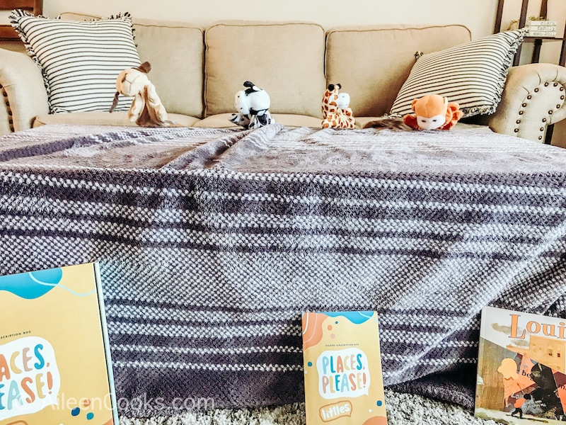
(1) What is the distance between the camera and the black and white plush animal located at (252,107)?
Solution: 1.90 m
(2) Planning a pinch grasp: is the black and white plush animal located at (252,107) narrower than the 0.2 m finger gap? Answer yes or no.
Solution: Yes
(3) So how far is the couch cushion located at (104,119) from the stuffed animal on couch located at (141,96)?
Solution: 0.26 m
